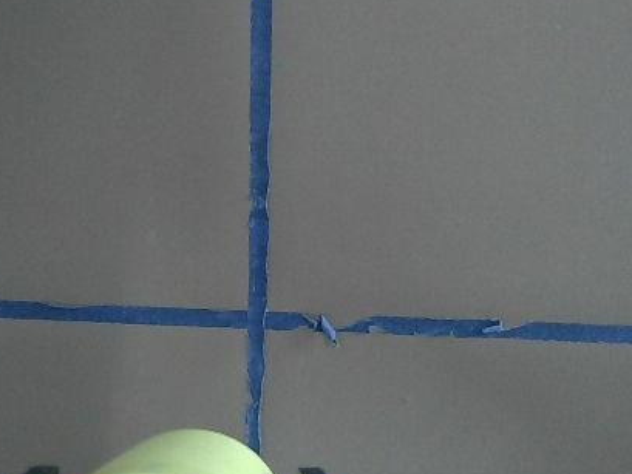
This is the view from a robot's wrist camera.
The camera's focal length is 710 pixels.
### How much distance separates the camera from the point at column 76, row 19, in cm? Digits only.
33.9

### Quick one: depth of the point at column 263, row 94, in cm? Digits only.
34.7

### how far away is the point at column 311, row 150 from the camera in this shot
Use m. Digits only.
0.353

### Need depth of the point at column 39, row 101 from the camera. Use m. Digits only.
0.345

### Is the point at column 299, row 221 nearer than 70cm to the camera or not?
yep

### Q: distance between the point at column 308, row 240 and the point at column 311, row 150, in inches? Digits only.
1.8

